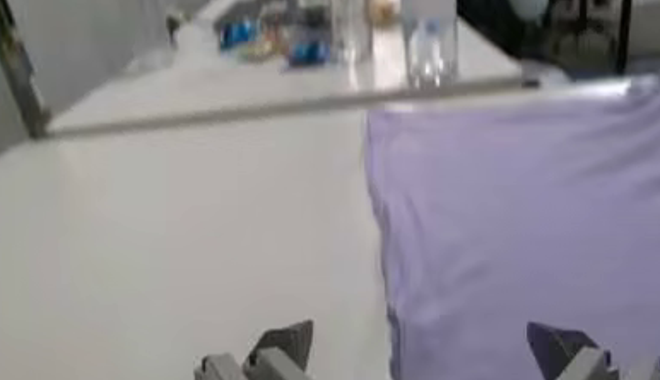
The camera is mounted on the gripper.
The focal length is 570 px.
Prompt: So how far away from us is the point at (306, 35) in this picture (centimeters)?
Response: The point at (306, 35) sits about 98.0 cm away.

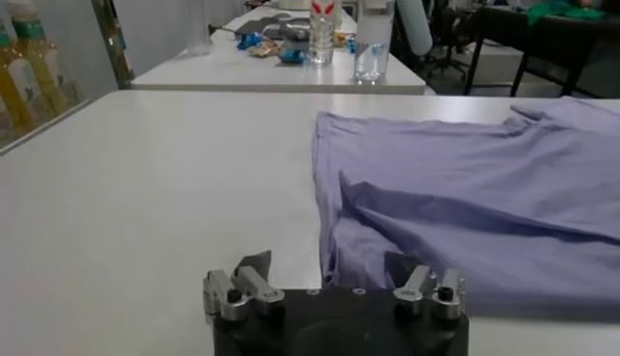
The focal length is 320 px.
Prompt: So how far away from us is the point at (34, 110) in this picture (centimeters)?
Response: The point at (34, 110) sits about 56.2 cm away.

